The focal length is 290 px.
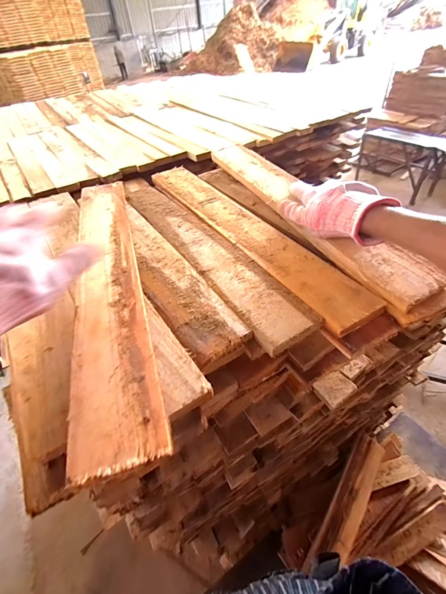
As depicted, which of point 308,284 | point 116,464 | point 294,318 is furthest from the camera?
point 308,284

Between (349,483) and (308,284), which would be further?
(349,483)

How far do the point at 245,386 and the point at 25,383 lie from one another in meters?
0.22

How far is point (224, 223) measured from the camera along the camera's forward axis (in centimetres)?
44.6

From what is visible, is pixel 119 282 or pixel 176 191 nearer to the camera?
pixel 119 282

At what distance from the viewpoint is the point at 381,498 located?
0.99m

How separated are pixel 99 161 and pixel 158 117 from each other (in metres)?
0.40

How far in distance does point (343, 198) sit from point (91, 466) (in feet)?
1.20

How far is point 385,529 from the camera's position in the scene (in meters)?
0.97

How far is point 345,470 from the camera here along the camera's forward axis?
1007 millimetres

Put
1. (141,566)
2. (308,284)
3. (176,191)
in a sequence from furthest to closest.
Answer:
(141,566)
(176,191)
(308,284)

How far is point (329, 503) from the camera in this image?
3.103ft

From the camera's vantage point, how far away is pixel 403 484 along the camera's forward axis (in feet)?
3.36

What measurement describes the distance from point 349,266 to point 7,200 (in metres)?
0.59

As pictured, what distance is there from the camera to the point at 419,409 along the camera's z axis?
1.97m

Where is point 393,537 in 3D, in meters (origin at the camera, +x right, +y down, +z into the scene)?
(0.582, 0.821, 0.981)

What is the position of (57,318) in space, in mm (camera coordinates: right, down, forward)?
(-184, 24, 318)

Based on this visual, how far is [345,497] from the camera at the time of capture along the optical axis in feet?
3.18

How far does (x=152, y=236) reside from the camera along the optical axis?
1.409 ft

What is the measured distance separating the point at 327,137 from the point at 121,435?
2.989 ft

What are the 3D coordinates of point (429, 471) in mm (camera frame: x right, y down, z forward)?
(893, 755, 1242)

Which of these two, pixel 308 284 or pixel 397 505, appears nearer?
pixel 308 284

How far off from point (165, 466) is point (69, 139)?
2.743 ft
